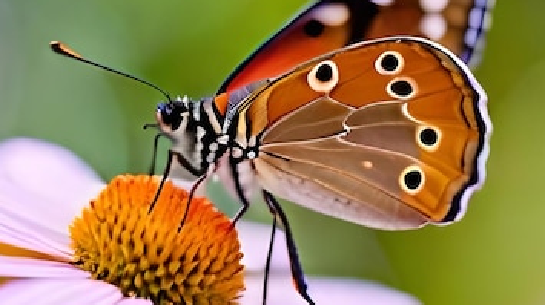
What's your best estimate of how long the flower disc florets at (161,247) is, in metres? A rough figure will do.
0.02 m.

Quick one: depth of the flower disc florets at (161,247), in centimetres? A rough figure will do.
22 cm.

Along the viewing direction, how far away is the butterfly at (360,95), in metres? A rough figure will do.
0.23 m.

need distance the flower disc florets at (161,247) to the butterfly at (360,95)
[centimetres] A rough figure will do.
4 cm.

